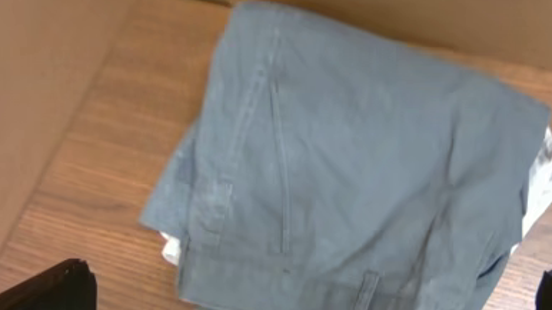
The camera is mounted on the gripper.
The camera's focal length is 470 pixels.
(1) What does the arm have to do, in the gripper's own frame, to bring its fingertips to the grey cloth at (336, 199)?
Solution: right by 15 millimeters; down by 138 millimeters; forward by 224 millimeters
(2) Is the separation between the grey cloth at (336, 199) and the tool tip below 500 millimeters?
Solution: yes
